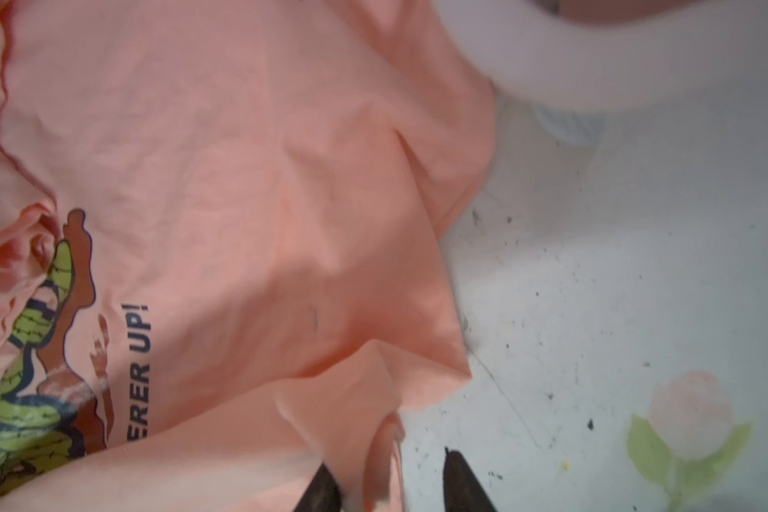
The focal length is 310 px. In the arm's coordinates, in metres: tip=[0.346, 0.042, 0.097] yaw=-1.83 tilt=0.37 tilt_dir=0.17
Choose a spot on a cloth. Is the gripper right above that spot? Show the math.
Cloth: pixel (222, 166)
Spot straight below the gripper: (391, 466)
Offset right in the picture ≈ -0.107 m
Offset up in the picture ≈ 0.103 m
Picture right, in the arm's axes = (cos(yaw), sin(yaw)) = (cos(-1.83), sin(-1.83)) = (-0.256, -0.967)
Picture up, in the arm's axes = (-sin(yaw), cos(yaw)) = (0.967, -0.256)
Move = offset right × picture right + offset up × picture up = -0.107 × (-0.256, -0.967) + 0.103 × (0.967, -0.256) = (0.127, 0.077) m
New position = tip + move = (0.346, 0.042) + (0.127, 0.077) = (0.473, 0.119) m
Distance to move = √(0.127² + 0.077²) = 0.149 m
Lined up (within 0.02 m)? 0.149 ≥ 0.02, so no
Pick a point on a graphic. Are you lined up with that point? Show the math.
Graphic: pixel (29, 427)
Spot straight below the gripper: (391, 466)
Offset right in the picture ≈ -0.242 m
Offset up in the picture ≈ -0.044 m (measured parallel to the ground, though from here the point appears above the landing spot)
Picture right, in the arm's axes = (cos(yaw), sin(yaw)) = (cos(-1.83), sin(-1.83)) = (-0.256, -0.967)
Picture up, in the arm's axes = (-sin(yaw), cos(yaw)) = (0.967, -0.256)
Move = offset right × picture right + offset up × picture up = -0.242 × (-0.256, -0.967) + (-0.044) × (0.967, -0.256) = (0.019, 0.245) m
New position = tip + move = (0.346, 0.042) + (0.019, 0.245) = (0.365, 0.287) m
Distance to move = √(0.019² + 0.245²) = 0.246 m
Lined up (within 0.02 m)? 0.246 ≥ 0.02, so no
